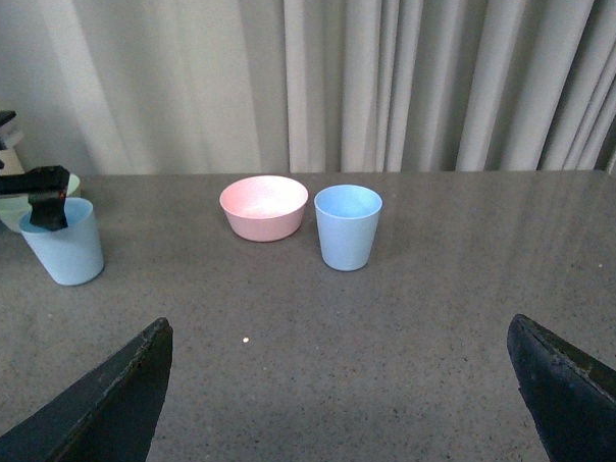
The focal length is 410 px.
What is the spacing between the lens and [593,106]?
0.644 metres

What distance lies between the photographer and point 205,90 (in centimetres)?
65.9

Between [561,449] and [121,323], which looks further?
[121,323]

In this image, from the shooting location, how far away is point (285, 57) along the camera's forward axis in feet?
2.072

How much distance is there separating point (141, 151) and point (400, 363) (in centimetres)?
57.7

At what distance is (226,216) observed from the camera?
0.602 meters

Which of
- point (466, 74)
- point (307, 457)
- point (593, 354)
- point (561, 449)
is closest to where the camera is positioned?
point (561, 449)

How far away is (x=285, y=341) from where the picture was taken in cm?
39.8

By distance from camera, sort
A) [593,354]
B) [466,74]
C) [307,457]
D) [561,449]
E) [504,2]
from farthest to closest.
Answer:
[466,74] → [504,2] → [593,354] → [307,457] → [561,449]

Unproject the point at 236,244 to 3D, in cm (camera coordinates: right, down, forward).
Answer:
(-9.6, 1.8, 54.1)

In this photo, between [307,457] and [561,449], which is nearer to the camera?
[561,449]

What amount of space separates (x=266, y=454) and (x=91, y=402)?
274 millimetres

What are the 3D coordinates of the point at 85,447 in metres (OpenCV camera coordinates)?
(-0.037, 0.036, 0.065)

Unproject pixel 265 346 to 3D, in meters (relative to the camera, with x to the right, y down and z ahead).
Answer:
(-0.041, 0.112, 0.393)

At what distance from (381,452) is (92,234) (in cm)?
37.6

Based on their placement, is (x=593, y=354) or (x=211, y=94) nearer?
(x=593, y=354)

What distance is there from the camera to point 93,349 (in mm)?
391

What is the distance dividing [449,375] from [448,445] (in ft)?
0.219

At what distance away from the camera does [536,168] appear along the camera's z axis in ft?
2.399

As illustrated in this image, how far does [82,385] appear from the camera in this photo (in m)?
0.073

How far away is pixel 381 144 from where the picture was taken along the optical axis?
2.287ft

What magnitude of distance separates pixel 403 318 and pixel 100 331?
31.2 cm

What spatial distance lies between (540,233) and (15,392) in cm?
63.1
